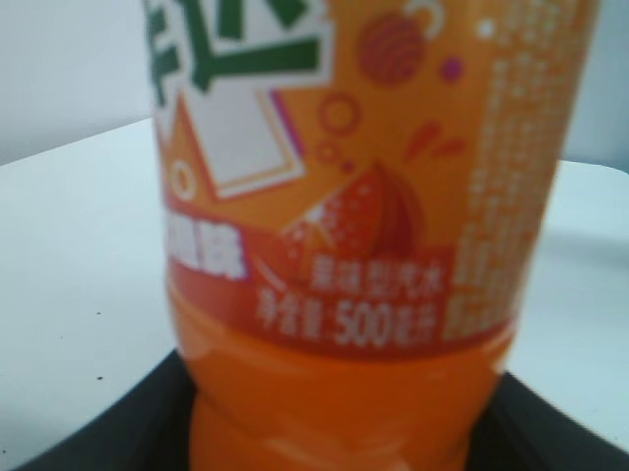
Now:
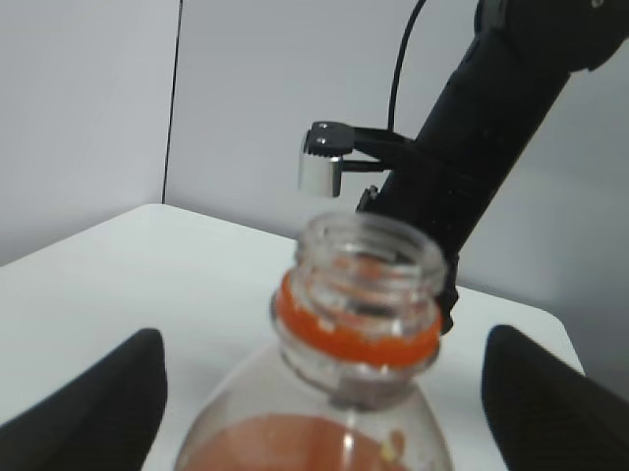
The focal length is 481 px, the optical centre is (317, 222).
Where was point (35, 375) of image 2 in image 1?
[50, 244]
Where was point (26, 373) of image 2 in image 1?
[39, 243]
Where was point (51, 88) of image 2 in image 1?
out of view
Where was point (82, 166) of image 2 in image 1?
[81, 66]
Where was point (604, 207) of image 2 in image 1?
out of view
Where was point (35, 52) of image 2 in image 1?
out of view
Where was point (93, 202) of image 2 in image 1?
[99, 110]
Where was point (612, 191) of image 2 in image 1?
out of view
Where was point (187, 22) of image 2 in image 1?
out of view
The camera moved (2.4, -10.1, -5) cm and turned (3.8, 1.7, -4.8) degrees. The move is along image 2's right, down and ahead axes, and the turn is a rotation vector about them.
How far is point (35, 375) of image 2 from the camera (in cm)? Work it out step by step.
In image 1: (50, 244)
Lens distortion: small
With the camera's turn undone = (50, 244) rotated by (-3.8, -1.7, 4.8) degrees = (28, 253)
Parallax in y = 253 - 375 = -122 px
Pixels from centre = 253 - 222 = 31 px
Depth = (focal length · move down - pixels from centre · move ahead) / parallax = (481 · (-10.1) - 31 · (-5)) / (-122) = (-4858.1 - (-155)) / (-122) = -4703.1 / (-122) = 38.6 cm
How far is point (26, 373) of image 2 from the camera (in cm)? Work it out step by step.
In image 1: (39, 243)
Lens distortion: small
With the camera's turn undone = (39, 243) rotated by (-3.8, -1.7, 4.8) degrees = (16, 251)
Parallax in y = 251 - 373 = -122 px
Pixels from centre = 251 - 222 = 29 px
Depth = (focal length · move down - pixels from centre · move ahead) / parallax = (481 · (-10.1) - 29 · (-5)) / (-122) = (-4858.1 - (-145)) / (-122) = -4713.1 / (-122) = 38.6 cm
